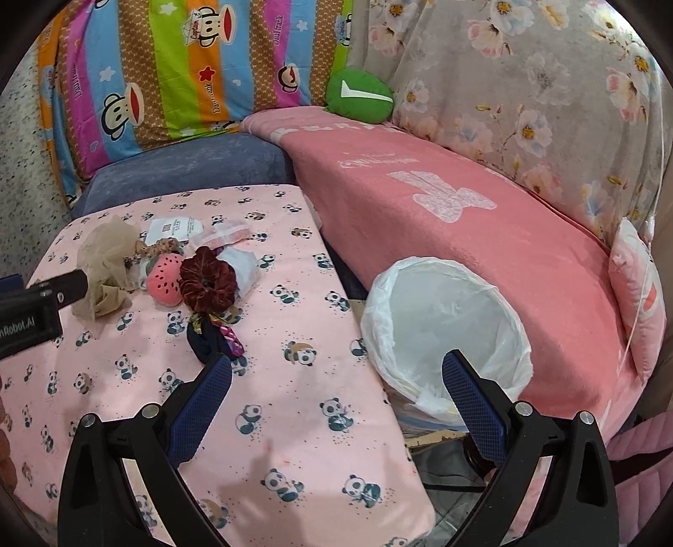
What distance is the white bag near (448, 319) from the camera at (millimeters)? approximately 450 millimeters
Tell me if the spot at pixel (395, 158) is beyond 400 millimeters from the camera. yes
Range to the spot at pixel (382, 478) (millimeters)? approximately 189 millimeters
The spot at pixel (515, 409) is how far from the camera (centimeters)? approximately 6.3 centimeters
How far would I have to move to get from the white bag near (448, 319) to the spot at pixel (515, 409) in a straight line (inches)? approximately 16.3 inches
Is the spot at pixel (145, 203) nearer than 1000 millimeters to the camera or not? yes
